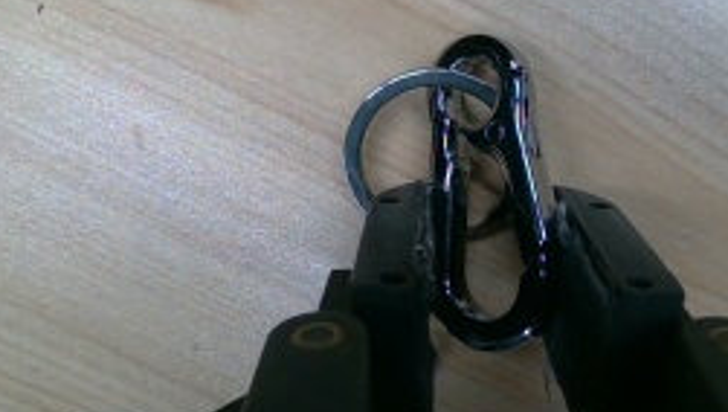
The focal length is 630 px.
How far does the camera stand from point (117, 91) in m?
0.114

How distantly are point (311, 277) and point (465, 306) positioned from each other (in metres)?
0.035

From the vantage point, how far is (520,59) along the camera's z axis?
0.096 metres

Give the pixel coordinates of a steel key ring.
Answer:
[381, 117]

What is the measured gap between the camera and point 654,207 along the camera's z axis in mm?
103

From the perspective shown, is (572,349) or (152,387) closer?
(572,349)

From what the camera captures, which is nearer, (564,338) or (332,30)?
(564,338)

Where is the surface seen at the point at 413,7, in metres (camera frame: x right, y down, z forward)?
(0.008, -0.033, 0.104)

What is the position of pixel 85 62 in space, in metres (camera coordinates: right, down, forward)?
(-0.047, -0.024, 0.114)

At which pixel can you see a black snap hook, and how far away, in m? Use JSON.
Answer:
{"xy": [494, 210], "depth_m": 0.091}

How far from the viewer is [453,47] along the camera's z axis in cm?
10.1

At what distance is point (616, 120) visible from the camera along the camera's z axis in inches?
3.99

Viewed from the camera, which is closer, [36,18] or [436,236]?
[436,236]

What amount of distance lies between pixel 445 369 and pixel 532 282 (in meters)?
0.034

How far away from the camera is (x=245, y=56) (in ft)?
0.359

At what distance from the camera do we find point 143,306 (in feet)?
0.390

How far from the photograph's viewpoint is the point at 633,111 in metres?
0.101

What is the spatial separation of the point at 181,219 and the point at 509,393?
0.217 feet
